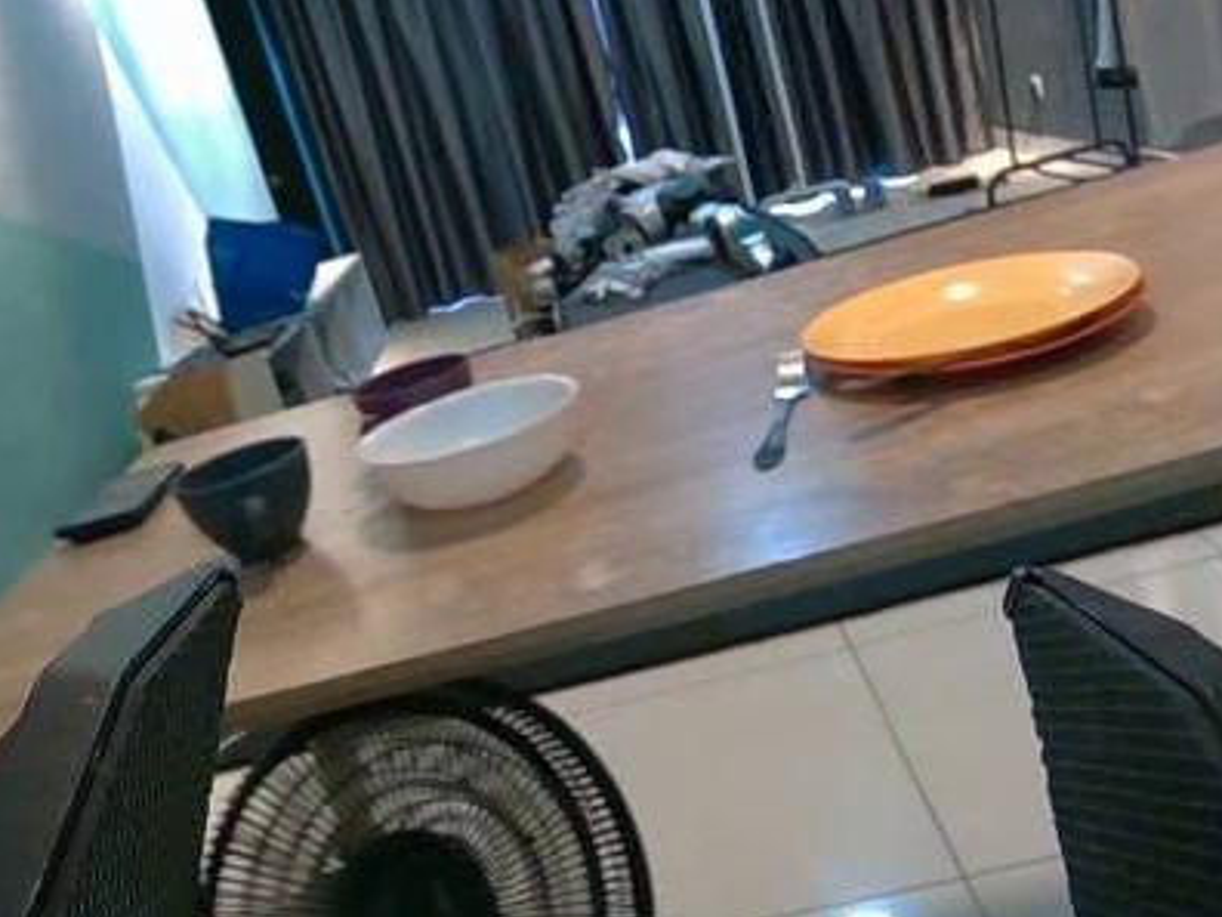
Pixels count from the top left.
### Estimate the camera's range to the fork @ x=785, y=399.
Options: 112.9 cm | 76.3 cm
76.3 cm

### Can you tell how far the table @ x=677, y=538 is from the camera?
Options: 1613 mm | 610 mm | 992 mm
610 mm

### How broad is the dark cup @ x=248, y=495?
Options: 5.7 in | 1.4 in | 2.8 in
2.8 in

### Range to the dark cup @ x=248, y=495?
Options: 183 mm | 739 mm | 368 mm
739 mm

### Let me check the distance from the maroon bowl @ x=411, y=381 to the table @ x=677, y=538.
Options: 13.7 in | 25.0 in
13.7 in

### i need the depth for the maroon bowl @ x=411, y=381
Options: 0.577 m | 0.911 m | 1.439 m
0.911 m

